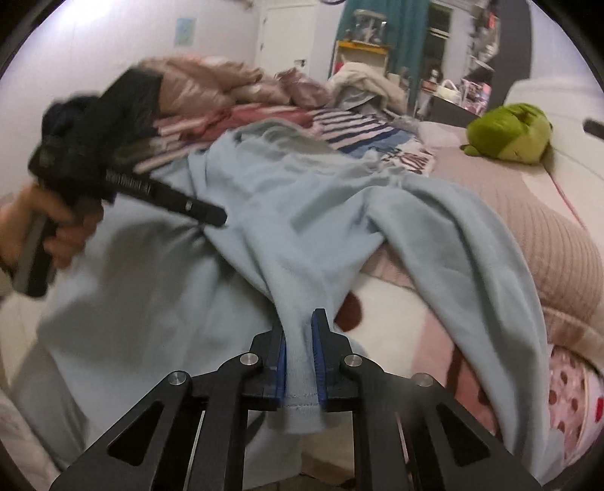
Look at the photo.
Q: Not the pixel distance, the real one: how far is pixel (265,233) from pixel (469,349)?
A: 0.18m
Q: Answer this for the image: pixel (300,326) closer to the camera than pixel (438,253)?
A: yes
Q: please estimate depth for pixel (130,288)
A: 0.15m
